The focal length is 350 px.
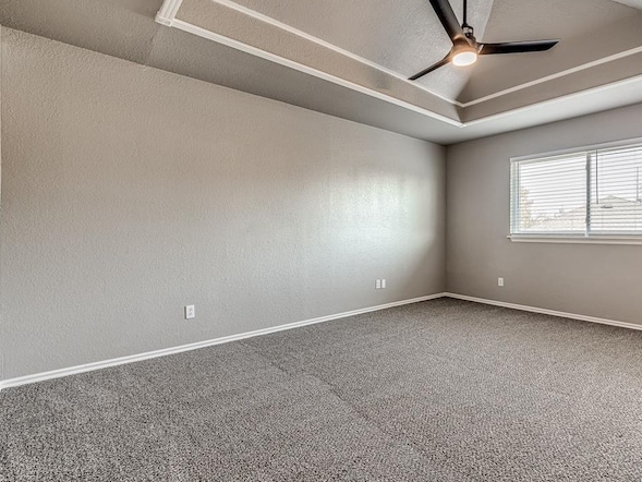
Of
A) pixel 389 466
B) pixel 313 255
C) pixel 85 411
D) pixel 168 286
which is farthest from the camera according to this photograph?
pixel 313 255

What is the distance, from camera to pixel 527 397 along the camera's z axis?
7.29 ft

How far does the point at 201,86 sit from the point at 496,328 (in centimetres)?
390

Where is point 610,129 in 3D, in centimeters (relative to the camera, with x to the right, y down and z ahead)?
(330, -127, 393)

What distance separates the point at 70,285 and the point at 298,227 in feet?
6.95

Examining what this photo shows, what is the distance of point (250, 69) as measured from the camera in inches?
116

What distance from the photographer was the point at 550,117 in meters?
4.14

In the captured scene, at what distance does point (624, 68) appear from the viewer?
3.16 m

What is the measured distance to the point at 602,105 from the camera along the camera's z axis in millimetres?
3751

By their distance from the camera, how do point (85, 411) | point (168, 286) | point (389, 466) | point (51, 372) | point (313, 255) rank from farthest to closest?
point (313, 255) > point (168, 286) > point (51, 372) > point (85, 411) > point (389, 466)

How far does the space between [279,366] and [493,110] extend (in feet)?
12.3

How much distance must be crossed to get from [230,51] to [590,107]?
3.84 meters

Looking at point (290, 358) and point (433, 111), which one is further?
point (433, 111)

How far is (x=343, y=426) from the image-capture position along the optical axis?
1.89 metres

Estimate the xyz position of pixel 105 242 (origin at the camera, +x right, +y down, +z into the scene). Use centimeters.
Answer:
(-172, 1, 275)

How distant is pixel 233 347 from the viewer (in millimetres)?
3198

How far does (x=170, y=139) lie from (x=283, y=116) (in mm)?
1248

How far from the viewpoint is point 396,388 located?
2.34 meters

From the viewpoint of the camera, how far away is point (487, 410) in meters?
2.06

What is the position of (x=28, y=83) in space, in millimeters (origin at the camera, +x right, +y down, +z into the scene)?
(-2064, -1112, 2450)

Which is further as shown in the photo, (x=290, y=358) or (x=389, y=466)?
(x=290, y=358)

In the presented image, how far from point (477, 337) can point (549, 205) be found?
88.9 inches
